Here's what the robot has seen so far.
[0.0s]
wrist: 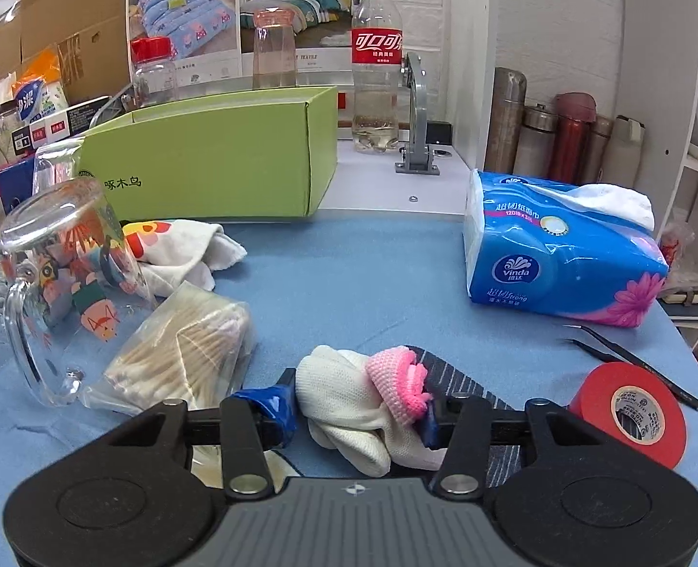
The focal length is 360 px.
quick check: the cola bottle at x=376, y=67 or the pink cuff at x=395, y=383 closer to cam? The pink cuff.
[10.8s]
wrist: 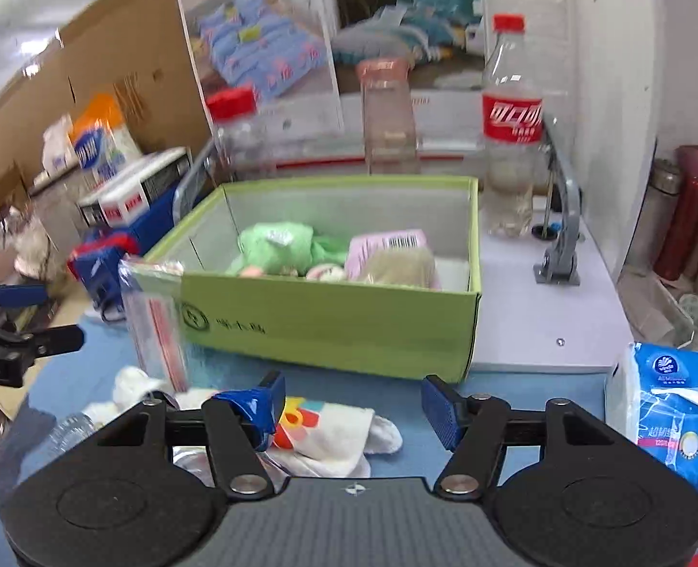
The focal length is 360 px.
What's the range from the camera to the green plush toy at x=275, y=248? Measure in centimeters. Approximately 34.1cm.
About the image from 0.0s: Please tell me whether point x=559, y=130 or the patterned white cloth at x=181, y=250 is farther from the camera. Point x=559, y=130.
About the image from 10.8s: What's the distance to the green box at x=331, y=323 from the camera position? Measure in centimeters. Approximately 23.8cm.
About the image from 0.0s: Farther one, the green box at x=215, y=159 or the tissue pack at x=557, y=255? The green box.
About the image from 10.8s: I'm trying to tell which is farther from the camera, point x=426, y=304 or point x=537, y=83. Point x=537, y=83.
